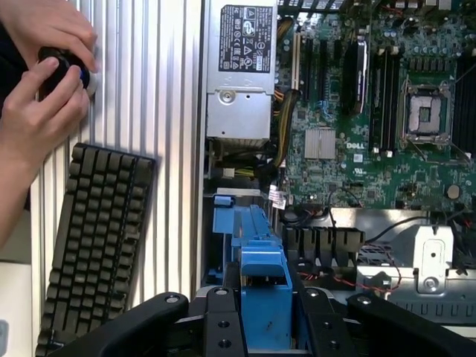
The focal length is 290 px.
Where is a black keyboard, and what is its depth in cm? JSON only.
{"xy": [108, 185], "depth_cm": 43.2}
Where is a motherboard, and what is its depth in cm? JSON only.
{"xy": [382, 71], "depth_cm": 41.8}
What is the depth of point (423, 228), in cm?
36.0
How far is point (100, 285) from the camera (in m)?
0.44
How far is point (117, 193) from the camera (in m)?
0.43
